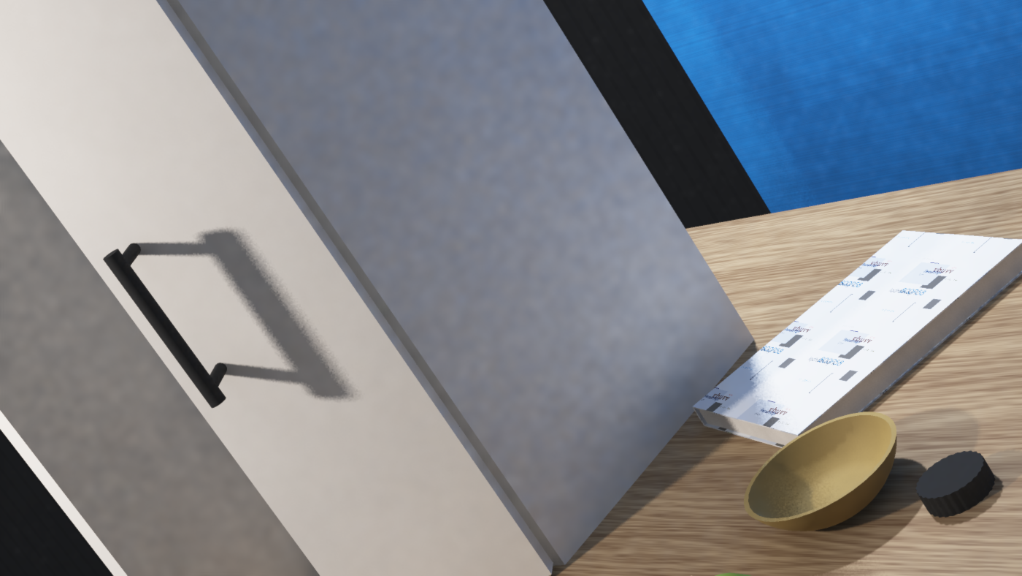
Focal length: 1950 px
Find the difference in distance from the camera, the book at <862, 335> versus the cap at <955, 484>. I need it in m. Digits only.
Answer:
0.22
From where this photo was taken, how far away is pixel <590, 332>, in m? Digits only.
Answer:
1.29
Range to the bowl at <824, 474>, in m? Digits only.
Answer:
1.14
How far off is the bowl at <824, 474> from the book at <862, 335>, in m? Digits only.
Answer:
0.14
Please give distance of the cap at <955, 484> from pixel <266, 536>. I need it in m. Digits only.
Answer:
0.58
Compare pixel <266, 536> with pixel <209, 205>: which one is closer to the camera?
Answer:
pixel <209, 205>
